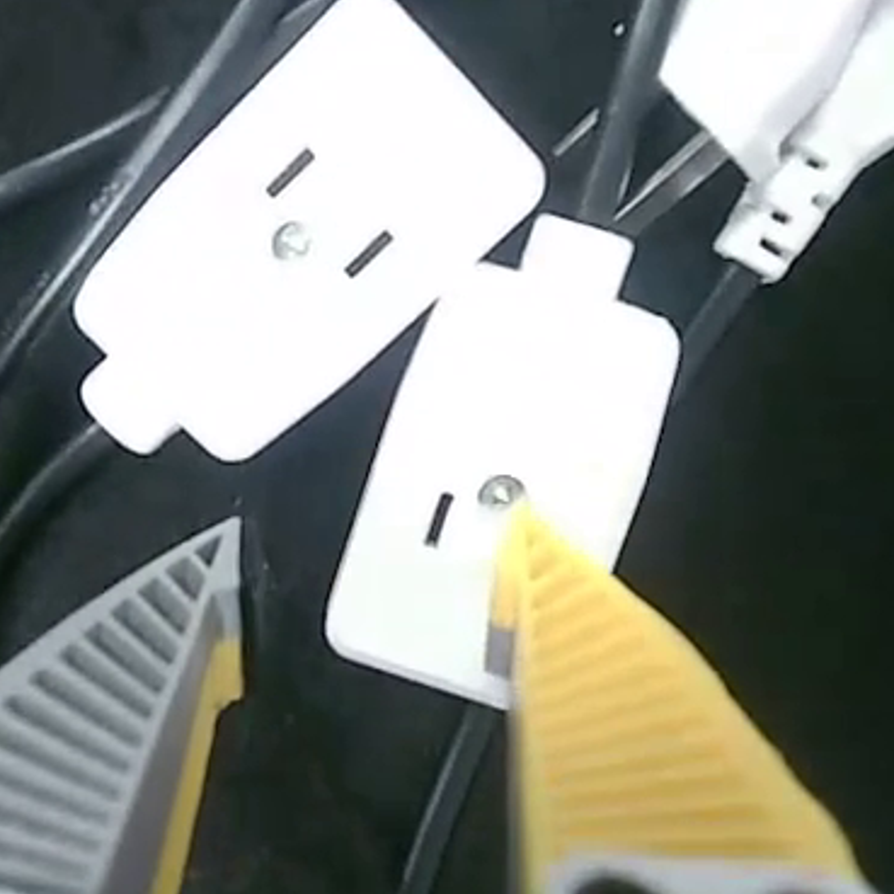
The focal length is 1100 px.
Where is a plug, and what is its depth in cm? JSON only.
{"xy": [362, 175], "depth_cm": 11.8}
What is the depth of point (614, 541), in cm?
13.0
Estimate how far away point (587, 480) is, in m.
0.128
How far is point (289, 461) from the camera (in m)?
0.145
